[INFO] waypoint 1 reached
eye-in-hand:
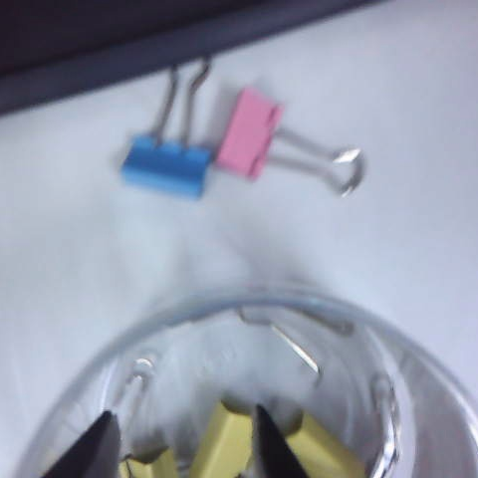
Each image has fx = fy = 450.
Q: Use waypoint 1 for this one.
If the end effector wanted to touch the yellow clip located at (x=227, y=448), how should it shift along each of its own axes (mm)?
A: right by 8 millimetres, then down by 45 millimetres, then forward by 27 millimetres
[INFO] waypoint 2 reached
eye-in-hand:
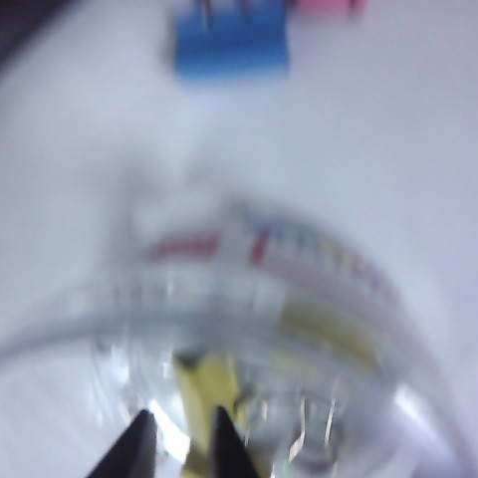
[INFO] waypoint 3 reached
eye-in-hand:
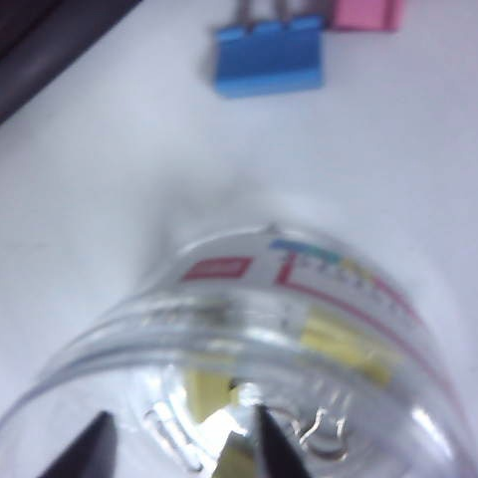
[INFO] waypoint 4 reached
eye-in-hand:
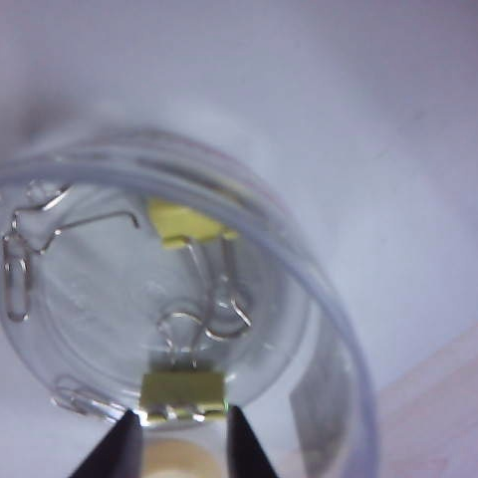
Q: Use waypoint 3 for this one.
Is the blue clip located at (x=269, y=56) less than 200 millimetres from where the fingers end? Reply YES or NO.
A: YES
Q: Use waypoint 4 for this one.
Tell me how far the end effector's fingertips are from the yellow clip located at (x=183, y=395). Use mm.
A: 48 millimetres
